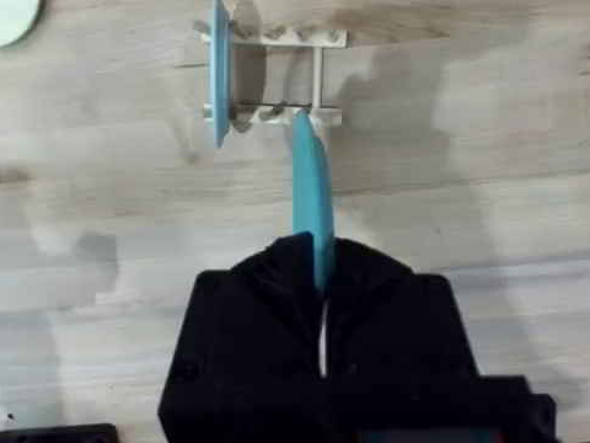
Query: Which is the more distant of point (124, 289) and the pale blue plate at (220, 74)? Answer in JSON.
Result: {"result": "point (124, 289)"}
